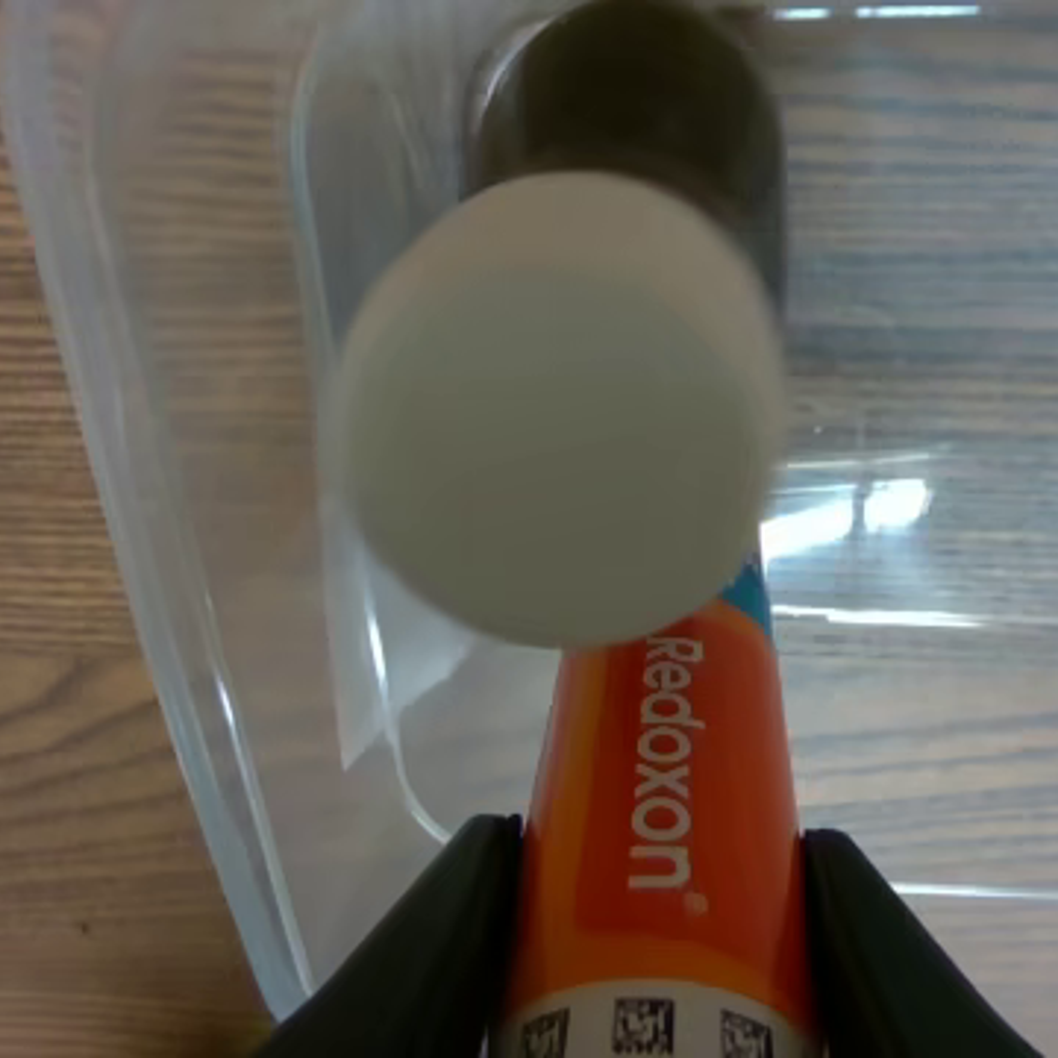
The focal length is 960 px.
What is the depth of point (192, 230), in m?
0.169
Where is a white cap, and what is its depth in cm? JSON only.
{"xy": [559, 415], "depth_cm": 5.5}
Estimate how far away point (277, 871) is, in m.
0.246
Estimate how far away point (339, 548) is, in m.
0.199
